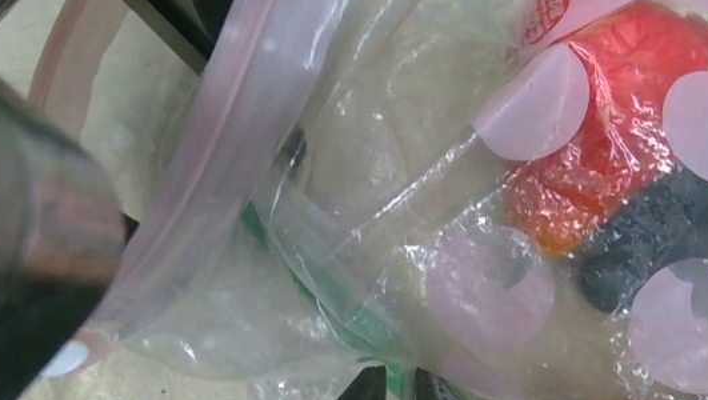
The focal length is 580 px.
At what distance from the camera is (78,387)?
8.70 inches

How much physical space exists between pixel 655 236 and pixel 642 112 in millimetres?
30

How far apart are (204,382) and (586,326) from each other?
14.0cm

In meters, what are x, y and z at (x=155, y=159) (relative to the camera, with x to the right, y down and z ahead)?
(-0.069, -0.014, 0.211)

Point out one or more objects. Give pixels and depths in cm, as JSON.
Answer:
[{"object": "red pepper", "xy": [618, 132], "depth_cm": 13.4}]

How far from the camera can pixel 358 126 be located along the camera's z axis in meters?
0.20

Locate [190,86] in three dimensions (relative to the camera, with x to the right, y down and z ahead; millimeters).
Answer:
(-56, -39, 208)

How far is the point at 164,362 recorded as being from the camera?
21.5cm

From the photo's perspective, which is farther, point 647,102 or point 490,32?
point 490,32

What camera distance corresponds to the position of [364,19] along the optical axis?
19.6 centimetres

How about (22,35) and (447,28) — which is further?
(22,35)

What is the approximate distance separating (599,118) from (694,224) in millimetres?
34

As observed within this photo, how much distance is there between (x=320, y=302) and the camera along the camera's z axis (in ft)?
0.64

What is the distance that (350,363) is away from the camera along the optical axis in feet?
0.65

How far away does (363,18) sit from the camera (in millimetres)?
196

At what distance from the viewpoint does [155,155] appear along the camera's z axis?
0.21m

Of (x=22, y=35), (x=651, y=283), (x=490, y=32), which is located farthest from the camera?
(x=22, y=35)
